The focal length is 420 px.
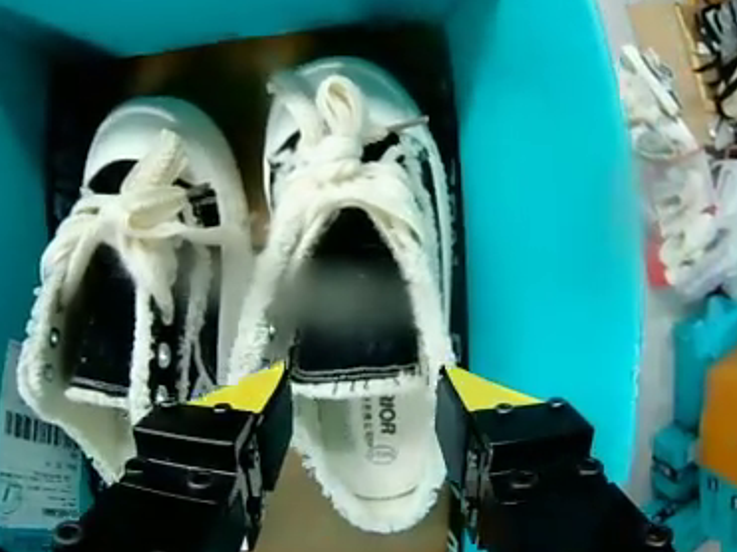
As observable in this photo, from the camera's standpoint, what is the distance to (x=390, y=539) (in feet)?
0.873

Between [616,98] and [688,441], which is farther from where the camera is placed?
[688,441]

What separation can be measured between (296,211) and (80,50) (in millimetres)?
200

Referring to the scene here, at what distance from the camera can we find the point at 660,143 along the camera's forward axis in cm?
95.4

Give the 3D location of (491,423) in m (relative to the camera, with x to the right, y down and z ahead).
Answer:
(0.027, 0.034, 0.087)

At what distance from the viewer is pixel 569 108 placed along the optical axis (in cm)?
12.4

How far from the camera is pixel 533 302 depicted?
16.4 centimetres

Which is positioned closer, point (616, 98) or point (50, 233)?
point (616, 98)

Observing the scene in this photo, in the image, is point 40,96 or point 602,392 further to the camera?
point 40,96

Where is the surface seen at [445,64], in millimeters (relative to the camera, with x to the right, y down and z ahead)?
(47, -126, 226)

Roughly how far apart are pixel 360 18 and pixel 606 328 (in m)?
0.221

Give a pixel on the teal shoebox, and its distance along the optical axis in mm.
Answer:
[565,147], 131 mm

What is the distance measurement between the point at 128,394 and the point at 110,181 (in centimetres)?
10.8

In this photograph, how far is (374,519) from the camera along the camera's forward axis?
0.208m

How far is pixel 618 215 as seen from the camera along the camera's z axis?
0.109m

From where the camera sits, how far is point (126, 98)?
0.768 ft

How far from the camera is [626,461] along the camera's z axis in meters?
0.112

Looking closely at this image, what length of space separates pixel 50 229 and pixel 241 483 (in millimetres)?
222
